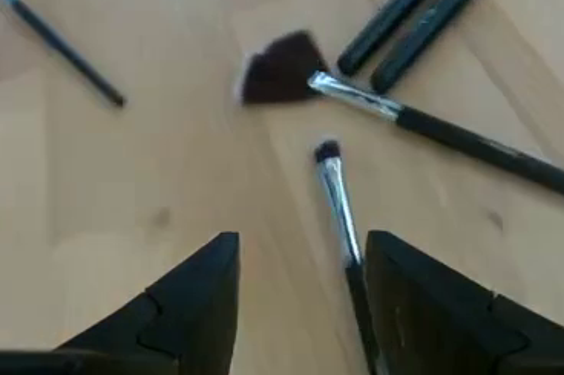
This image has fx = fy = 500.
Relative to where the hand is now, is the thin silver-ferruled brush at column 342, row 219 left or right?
I'm going with right.
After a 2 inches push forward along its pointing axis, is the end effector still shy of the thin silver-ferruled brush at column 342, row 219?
Yep
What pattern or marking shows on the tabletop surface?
Light wood grain with knots
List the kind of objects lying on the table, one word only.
Brushes
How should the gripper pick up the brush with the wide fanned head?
Grip it by the dark handle and keep the jaws off the bristles.
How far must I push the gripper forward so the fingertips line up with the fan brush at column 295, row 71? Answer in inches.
That'd be 5.2 inches.
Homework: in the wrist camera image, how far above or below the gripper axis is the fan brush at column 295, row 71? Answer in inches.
Just 0.8 inches up.
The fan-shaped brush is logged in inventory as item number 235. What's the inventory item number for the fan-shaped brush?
Item number 235
